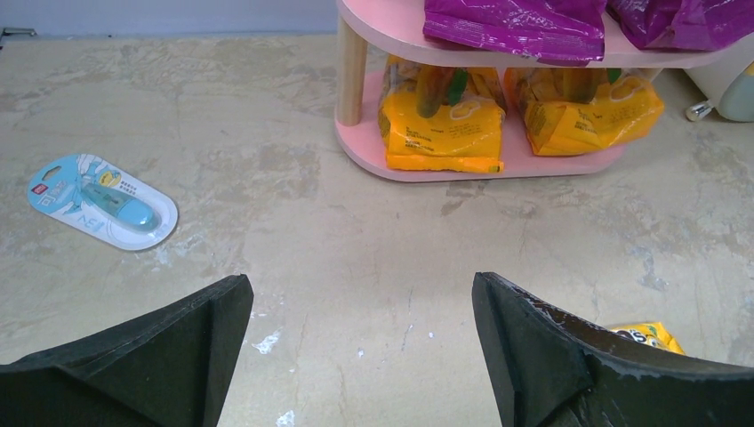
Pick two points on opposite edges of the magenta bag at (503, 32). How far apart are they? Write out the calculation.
Physical span ≈ 12.6 cm
Endpoints: (424, 32), (603, 32)
Span in the image = 603 − 424 = 179 px
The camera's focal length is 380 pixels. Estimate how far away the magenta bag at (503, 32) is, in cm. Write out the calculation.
Distance = focal length × physical span / span in the image = 380 × 12.6 / 179 = 26.7 cm
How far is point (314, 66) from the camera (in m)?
0.55
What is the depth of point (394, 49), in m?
0.30
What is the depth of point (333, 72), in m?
0.55
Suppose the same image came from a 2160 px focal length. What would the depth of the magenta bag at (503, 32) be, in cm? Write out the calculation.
Distance = focal length × physical span / span in the image = 2160 × 12.6 / 179 = 152.0 cm
